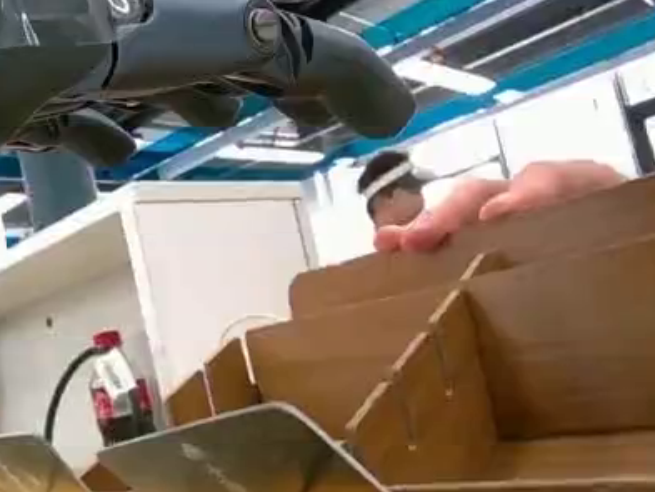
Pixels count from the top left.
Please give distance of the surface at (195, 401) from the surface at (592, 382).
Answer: 133 millimeters
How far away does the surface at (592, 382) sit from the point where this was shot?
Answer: 202 millimeters
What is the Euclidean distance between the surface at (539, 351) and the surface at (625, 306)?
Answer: 26 millimeters
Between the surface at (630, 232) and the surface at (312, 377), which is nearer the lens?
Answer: The surface at (630, 232)
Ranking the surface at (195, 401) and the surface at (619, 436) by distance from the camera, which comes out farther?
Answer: The surface at (195, 401)
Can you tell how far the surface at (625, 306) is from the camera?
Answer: 195 millimeters
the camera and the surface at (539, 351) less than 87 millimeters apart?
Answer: No
